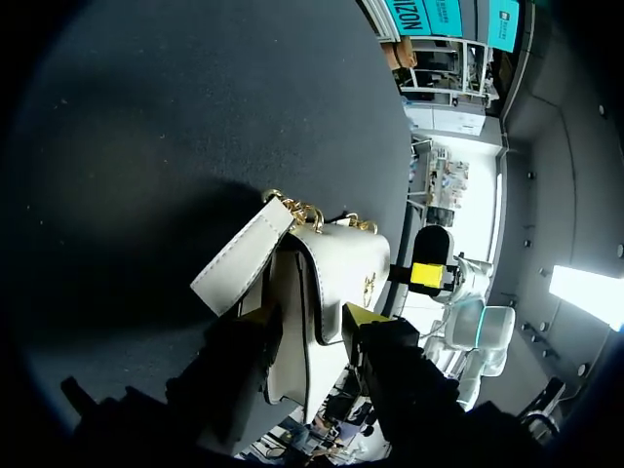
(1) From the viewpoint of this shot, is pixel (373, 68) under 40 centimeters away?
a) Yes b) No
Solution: a) Yes
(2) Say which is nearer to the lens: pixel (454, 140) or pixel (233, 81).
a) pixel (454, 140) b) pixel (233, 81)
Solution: b) pixel (233, 81)
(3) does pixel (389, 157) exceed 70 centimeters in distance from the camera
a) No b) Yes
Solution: a) No
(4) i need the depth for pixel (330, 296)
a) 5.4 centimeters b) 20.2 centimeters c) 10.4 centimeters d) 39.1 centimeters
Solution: c) 10.4 centimeters
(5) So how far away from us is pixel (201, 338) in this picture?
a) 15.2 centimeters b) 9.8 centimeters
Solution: b) 9.8 centimeters
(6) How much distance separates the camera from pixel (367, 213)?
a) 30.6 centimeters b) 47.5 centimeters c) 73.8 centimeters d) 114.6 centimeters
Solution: a) 30.6 centimeters
